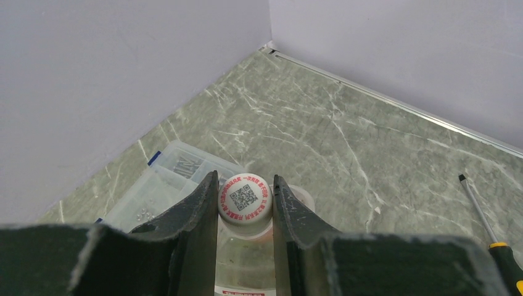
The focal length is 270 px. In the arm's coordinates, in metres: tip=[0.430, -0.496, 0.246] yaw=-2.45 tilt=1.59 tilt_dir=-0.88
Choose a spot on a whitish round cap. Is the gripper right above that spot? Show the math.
Whitish round cap: at (245, 192)
Spot straight below the gripper: (249, 180)
Error right in the image ≈ 0.000 m
Error up in the image ≈ -0.011 m
Image right, in the arm's axes = (cos(yaw), sin(yaw)) = (cos(-2.45), sin(-2.45)) = (-0.770, -0.638)
Image up, in the arm's axes = (-sin(yaw), cos(yaw)) = (0.638, -0.770)
Move = error right × image right + error up × image up = 0.000 × (-0.770, -0.638) + (-0.011) × (0.638, -0.770) = (-0.007, 0.008) m
Target = tip + move = (0.430, -0.496) + (-0.007, 0.008) = (0.423, -0.488) m
Distance to move = √((-0.007)² + 0.008²) = 0.011 m
Lined up (within 0.02 m)? 0.011 < 0.02, so yes
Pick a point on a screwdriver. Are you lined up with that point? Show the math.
Screwdriver: at (500, 251)
Spot straight below the gripper: (249, 180)
Error right in the image ≈ 0.259 m
Error up in the image ≈ 0.024 m, ignoring height (the point only appears below the landing spot because of the viewpoint)
Image right, in the arm's axes = (cos(yaw), sin(yaw)) = (cos(-2.45), sin(-2.45)) = (-0.770, -0.638)
Image up, in the arm's axes = (-sin(yaw), cos(yaw)) = (0.638, -0.770)
Move = error right × image right + error up × image up = 0.259 × (-0.770, -0.638) + 0.024 × (0.638, -0.770) = (-0.184, -0.184) m
Target = tip + move = (0.430, -0.496) + (-0.184, -0.184) = (0.246, -0.680) m
Distance to move = √((-0.184)² + (-0.184)²) = 0.260 m
Lined up (within 0.02 m)? 0.260 ≥ 0.02, so no
